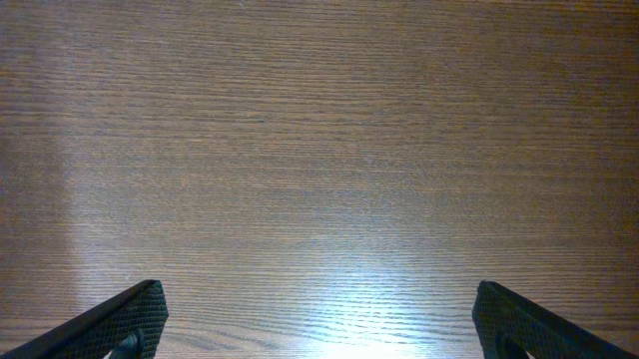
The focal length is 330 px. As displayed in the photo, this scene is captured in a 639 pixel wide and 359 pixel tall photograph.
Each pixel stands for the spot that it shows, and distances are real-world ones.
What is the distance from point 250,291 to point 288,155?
11.3 cm

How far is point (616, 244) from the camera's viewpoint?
27.2 centimetres

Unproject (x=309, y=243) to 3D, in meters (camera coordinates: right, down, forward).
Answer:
(-0.006, 0.052, 0.255)

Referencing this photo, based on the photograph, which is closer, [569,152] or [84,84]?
[84,84]

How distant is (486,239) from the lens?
264 mm

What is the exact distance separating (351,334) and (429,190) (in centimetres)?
13.5

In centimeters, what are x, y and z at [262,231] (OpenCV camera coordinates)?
(-4.2, 4.2, 25.1)

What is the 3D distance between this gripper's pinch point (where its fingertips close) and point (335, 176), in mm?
159

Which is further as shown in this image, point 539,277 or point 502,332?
point 539,277

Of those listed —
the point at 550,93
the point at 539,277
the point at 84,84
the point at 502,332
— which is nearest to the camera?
the point at 502,332

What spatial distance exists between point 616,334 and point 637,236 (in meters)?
0.089

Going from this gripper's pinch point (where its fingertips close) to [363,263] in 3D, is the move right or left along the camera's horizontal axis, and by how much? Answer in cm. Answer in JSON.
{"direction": "right", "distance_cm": 3.8}

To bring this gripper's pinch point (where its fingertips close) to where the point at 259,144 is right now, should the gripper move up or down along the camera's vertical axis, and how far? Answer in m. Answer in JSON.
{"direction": "up", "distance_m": 0.060}

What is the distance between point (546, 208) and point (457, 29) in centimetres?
16.2

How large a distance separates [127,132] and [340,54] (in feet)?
0.544

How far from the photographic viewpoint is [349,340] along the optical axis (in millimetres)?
269

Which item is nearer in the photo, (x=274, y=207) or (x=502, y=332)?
(x=502, y=332)

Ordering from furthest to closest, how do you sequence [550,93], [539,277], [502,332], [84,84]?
[539,277] → [550,93] → [84,84] → [502,332]

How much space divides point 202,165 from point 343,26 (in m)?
0.145

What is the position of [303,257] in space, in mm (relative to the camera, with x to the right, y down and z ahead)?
(-11, 63, 256)

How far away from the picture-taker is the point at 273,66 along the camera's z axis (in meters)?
0.235

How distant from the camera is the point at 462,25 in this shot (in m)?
0.239

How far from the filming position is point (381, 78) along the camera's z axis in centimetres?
24.1

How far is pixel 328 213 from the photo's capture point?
252 mm

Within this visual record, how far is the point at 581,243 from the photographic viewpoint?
27.0 cm

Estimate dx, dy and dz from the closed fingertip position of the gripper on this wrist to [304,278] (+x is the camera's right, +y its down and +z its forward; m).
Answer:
(-0.010, 0.045, 0.164)

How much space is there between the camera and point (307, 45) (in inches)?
9.21
